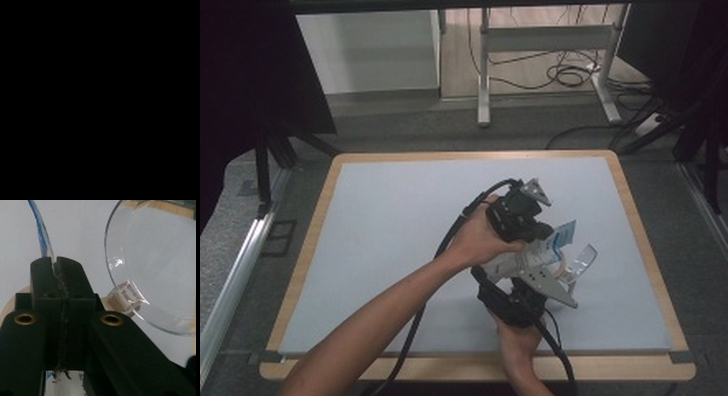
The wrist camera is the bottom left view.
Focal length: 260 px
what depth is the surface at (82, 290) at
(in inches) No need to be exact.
It's about 4 in away.

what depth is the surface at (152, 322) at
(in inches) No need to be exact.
It's about 6 in away.

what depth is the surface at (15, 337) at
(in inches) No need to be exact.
It's about 3 in away.

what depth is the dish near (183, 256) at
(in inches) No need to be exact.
It's about 14 in away.

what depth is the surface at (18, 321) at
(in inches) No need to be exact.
It's about 3 in away.

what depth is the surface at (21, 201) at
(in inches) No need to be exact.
It's about 12 in away.

